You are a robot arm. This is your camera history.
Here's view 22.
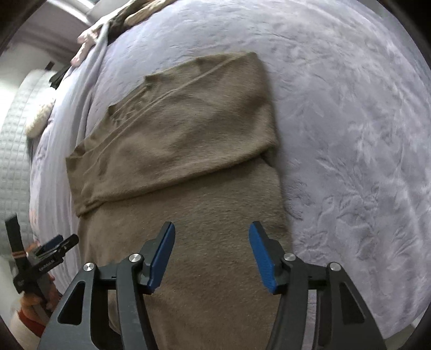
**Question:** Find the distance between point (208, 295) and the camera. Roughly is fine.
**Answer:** Around 158 mm

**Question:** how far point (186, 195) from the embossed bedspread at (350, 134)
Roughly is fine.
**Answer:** Around 205 mm

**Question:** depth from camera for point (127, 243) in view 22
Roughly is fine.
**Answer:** Around 210 mm

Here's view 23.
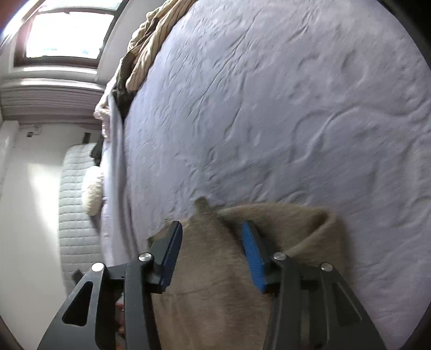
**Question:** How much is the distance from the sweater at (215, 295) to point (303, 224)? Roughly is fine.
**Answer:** Around 110 mm

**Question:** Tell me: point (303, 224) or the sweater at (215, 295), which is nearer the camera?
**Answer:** Point (303, 224)

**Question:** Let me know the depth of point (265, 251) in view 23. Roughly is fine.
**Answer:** Around 81 mm

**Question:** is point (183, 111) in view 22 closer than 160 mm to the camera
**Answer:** Nope

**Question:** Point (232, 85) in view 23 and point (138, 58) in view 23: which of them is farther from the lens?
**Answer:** Point (138, 58) in view 23

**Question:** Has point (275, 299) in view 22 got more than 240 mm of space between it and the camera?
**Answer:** Nope

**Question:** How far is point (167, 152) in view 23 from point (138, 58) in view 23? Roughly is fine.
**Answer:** Around 522 mm

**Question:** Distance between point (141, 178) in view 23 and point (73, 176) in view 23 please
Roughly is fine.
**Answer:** Around 1399 mm

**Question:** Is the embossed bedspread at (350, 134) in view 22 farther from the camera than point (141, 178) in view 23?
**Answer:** Nope

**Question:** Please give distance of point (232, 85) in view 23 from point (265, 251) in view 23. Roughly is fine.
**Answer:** Around 147 mm

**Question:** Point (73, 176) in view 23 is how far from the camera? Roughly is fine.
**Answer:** Around 1146 mm

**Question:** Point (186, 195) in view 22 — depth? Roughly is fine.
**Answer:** Around 190 mm

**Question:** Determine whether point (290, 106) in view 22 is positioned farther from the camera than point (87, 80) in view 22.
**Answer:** Nope

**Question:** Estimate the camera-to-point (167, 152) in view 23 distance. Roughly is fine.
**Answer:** Around 242 mm

